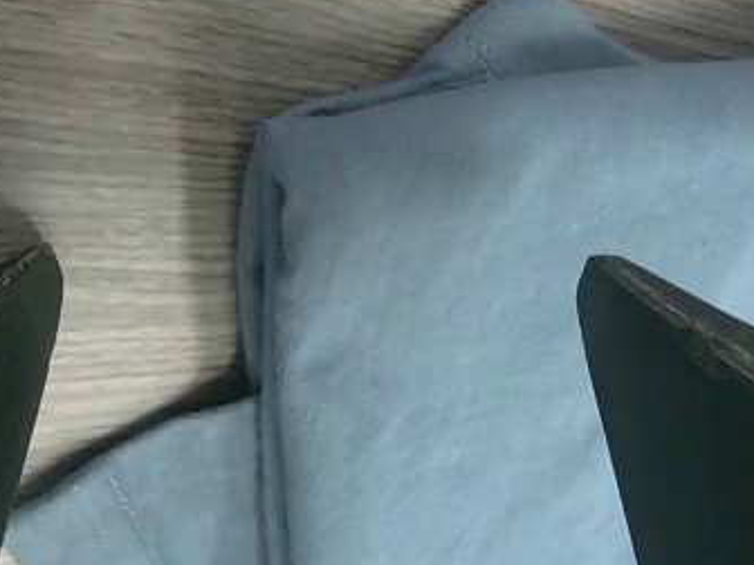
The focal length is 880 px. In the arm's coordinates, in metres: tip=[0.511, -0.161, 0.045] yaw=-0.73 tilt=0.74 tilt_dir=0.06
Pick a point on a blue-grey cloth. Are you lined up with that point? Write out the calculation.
Blue-grey cloth: pixel (396, 521)
Going straight down, the gripper lands at: (299, 245)
Error right in the image ≈ 0.022 m
Error up in the image ≈ -0.072 m
Image right, in the arm's axes = (cos(yaw), sin(yaw)) = (cos(-0.73), sin(-0.73)) = (0.745, -0.667)
Image up, in the arm's axes = (-sin(yaw), cos(yaw)) = (0.667, 0.745)
Move = error right × image right + error up × image up = 0.022 × (0.745, -0.667) + (-0.072) × (0.667, 0.745) = (-0.032, -0.068) m
Goal = tip + move = (0.511, -0.161) + (-0.032, -0.068) = (0.479, -0.229) m
Length of the move = √((-0.032)² + (-0.068)²) = 0.075 m
Lined up (within 0.02 m)? 0.075 ≥ 0.02, so no
